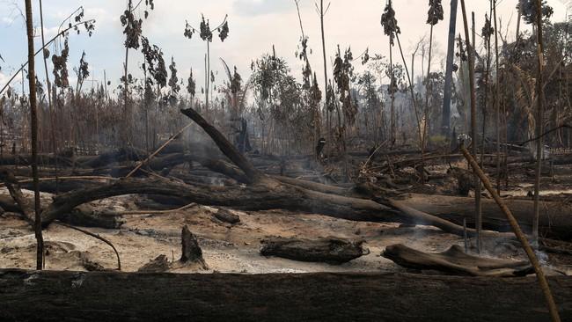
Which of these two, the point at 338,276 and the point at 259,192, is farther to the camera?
the point at 259,192

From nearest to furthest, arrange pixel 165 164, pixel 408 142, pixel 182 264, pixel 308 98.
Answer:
pixel 182 264 < pixel 165 164 < pixel 308 98 < pixel 408 142

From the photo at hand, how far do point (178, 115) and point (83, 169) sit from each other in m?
6.77

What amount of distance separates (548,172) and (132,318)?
7.86 meters

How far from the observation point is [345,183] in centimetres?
623

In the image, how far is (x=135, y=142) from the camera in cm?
1154

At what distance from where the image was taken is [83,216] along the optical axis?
14.9ft

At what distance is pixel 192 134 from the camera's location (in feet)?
33.9

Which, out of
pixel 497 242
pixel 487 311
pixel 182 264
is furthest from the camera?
pixel 497 242

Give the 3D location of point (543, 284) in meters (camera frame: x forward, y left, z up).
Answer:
(0.81, -0.44, -0.21)

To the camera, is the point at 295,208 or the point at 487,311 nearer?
the point at 487,311

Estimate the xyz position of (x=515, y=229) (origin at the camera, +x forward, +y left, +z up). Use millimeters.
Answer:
(799, -389, -116)

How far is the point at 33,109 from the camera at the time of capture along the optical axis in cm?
251

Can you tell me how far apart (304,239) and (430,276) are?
1980 mm

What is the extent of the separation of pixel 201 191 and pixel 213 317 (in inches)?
109

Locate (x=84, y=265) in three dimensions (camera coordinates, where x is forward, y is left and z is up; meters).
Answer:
(3.20, 1.37, -0.71)

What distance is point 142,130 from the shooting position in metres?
12.3

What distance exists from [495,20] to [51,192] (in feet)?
17.9

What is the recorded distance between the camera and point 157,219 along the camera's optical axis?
5125 mm

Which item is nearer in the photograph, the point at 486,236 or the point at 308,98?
the point at 486,236

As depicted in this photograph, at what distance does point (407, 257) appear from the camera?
2963mm

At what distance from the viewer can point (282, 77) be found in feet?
40.6

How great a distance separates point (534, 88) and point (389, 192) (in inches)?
70.4
